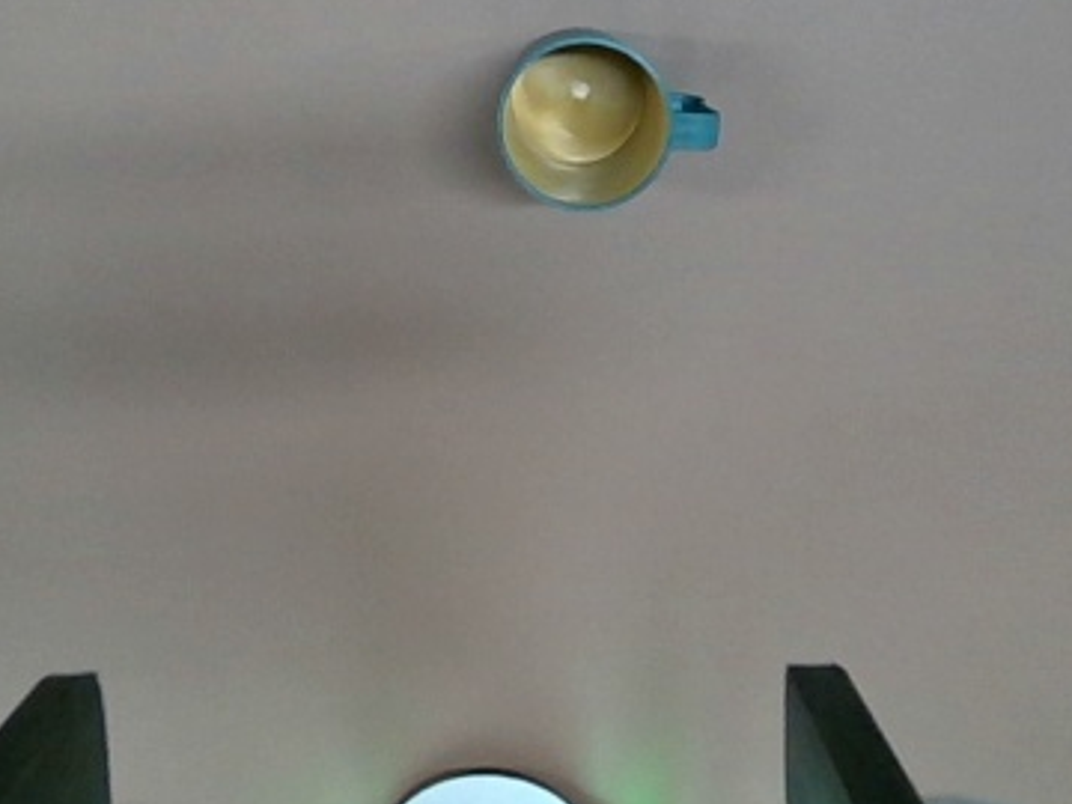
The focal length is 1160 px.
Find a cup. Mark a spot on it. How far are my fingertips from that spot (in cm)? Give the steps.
Where the fingertips would meet: pixel (446, 689), depth ≈ 16.4 cm
Cup: pixel (591, 123), depth ≈ 61.1 cm
Ahead = object depth - fingertip depth = 61.1 - 16.4 = 44.7 cm
Right of the fingertips ≈ 4.7 cm
Down from the fingertips ≈ -13.7 cm
Straight-line distance = √(ahead² + right² + down²) = √(44.7² + 4.7² + (-13.7)²) = 47.0 cm
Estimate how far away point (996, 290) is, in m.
0.65
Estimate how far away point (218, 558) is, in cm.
70.6
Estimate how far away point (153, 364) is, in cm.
67.0
